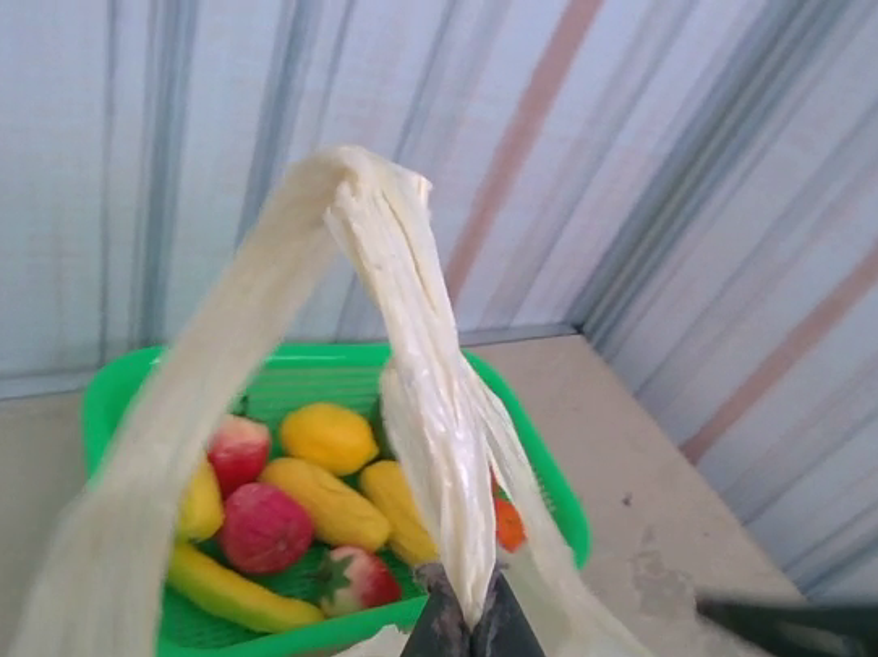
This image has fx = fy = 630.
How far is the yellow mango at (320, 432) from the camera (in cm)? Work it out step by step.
Physical span ≈ 8.8 cm
Endpoints: (285, 418), (376, 456)
Span in the image = √((376 − 285)² + (456 − 418)²) = 99 px
Depth = focal length × physical span / span in the image = 630 × 8.8 / 99 = 56.0 cm
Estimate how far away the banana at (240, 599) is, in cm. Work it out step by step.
Physical span ≈ 3.0 cm
Endpoints: (230, 620), (250, 580)
Span in the image = √((250 − 230)² + (620 − 580)²) = 45 px
Depth = focal length × physical span / span in the image = 630 × 3.0 / 45 = 42.0 cm
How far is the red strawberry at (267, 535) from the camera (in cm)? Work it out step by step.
Physical span ≈ 6.9 cm
Endpoints: (229, 497), (293, 562)
Span in the image = √((293 − 229)² + (562 − 497)²) = 91 px
Depth = focal length × physical span / span in the image = 630 × 6.9 / 91 = 47.8 cm
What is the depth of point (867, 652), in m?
0.205
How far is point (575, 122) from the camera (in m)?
0.697
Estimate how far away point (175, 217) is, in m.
0.536
